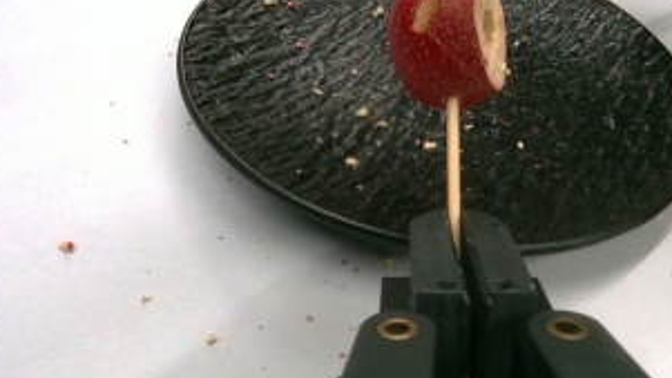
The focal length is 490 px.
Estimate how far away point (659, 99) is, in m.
0.202
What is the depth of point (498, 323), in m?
0.075
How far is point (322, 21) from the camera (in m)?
0.221
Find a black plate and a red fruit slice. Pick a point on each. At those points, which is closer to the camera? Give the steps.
Black plate: at (583, 144), depth ≈ 18.9 cm
Red fruit slice: at (447, 21), depth ≈ 9.2 cm
Compare the depths: 9.2 < 18.9
Closer to the camera: red fruit slice
